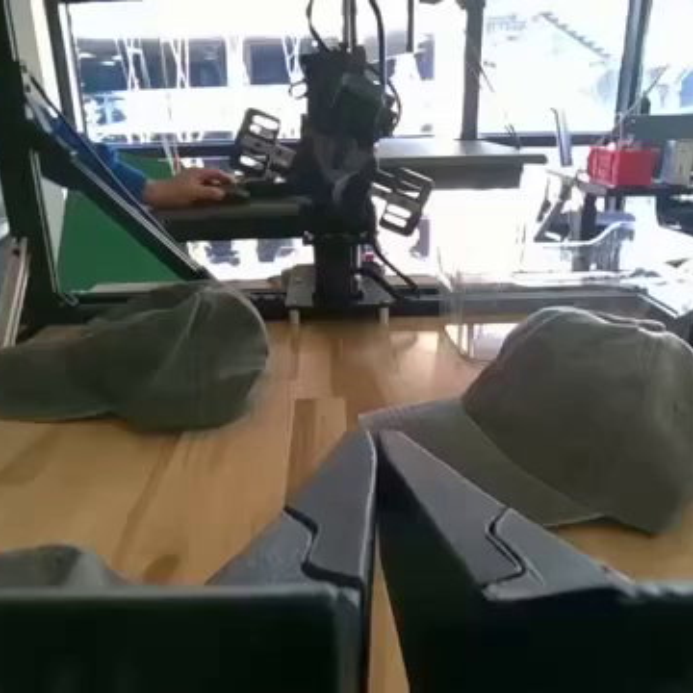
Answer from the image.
Left or right: which way must the jaws travel to line up with the grey hat at (164, 362)? -> left
If the end effector travels 16 centimeters straight along where it's pointed, does it stop short of the grey hat at (164, 362)? (yes/no) -> yes
